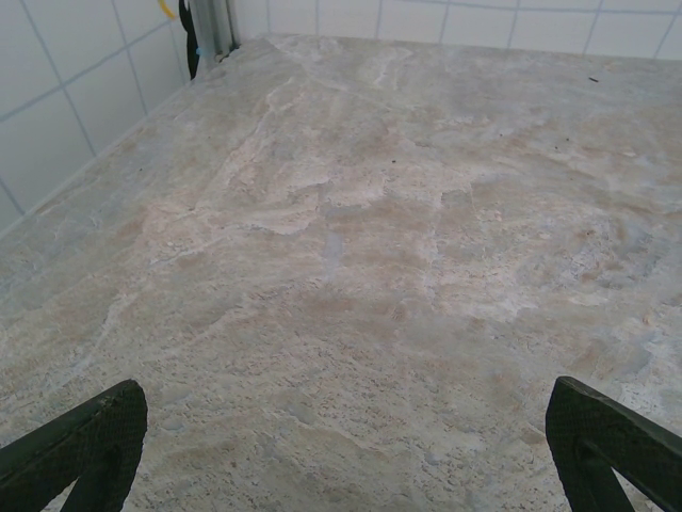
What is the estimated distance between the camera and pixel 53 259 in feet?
0.69

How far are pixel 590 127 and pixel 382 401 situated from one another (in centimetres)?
27.7

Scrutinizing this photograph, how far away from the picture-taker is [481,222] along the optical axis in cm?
23.0

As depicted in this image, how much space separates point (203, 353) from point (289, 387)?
0.04 metres

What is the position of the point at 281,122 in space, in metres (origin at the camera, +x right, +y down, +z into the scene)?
(-0.044, -0.104, 0.319)

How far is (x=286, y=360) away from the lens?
169 mm

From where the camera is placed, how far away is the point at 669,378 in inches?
6.33

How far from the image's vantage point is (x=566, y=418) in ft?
0.28

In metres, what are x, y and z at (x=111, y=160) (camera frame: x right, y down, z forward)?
(-0.155, -0.066, 0.281)

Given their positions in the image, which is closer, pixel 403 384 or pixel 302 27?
pixel 403 384

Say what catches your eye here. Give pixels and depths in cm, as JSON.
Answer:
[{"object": "tabletop", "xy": [352, 267], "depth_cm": 20.6}]

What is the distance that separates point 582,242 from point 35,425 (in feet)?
0.84

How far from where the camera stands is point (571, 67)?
40.0 centimetres

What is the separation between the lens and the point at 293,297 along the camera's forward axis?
193mm

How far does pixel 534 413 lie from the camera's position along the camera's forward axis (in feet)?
0.50

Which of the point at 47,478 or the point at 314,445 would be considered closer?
the point at 47,478

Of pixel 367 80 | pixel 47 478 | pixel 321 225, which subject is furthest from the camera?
pixel 367 80

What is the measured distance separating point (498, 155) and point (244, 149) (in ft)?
0.57
